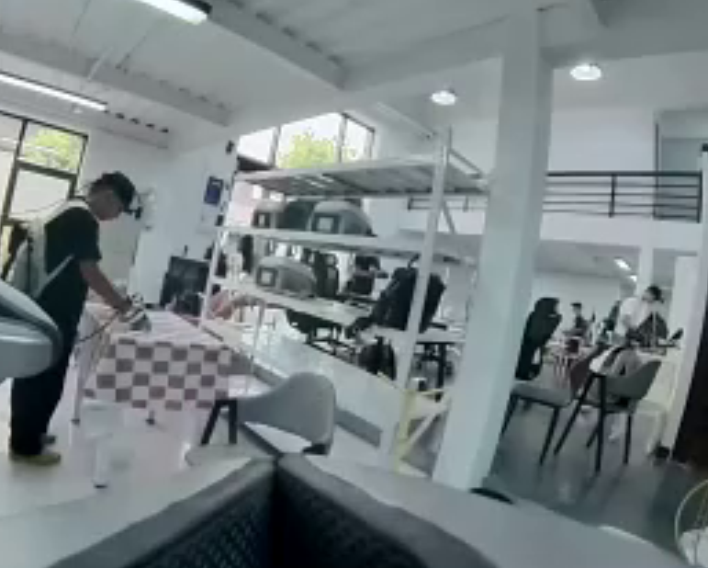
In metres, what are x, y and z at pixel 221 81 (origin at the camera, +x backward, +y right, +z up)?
(-3.623, -1.251, 1.974)

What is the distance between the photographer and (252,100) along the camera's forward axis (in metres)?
4.052

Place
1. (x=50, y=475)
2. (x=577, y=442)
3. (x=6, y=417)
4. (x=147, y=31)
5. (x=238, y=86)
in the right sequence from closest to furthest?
(x=50, y=475) → (x=6, y=417) → (x=147, y=31) → (x=577, y=442) → (x=238, y=86)

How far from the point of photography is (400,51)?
8.940 ft

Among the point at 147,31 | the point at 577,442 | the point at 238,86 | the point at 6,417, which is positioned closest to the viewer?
the point at 6,417

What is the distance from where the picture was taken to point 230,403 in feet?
5.579

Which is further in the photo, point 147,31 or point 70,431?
point 147,31

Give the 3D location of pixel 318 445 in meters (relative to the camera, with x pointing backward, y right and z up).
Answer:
(-1.458, -0.119, -0.582)

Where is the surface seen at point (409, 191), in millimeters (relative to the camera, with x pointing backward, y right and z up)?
(-2729, 372, 606)

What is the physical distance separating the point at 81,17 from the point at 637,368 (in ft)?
15.894

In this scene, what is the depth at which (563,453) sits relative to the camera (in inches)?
112.10

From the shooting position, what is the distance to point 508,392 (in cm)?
223.0

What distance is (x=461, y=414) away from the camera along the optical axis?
2164 mm

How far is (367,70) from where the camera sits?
294.4cm

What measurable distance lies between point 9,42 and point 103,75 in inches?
37.75

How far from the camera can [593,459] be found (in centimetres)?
280.3

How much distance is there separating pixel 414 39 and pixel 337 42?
568mm

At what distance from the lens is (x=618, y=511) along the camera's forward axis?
1979 mm

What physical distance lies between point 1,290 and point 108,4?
3348 mm

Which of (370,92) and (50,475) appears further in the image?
(370,92)

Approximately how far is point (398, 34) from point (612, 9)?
1347 mm

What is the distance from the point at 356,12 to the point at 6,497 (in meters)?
3.269
